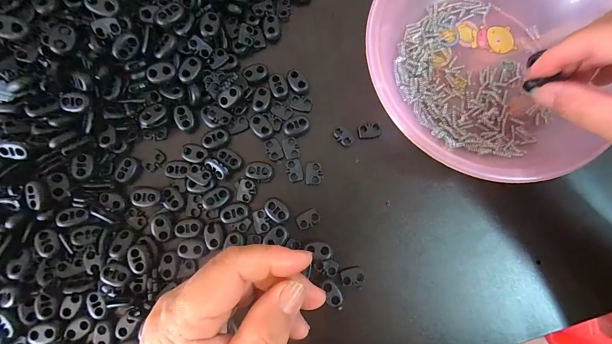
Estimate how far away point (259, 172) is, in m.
0.21
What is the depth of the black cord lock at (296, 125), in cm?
22.4
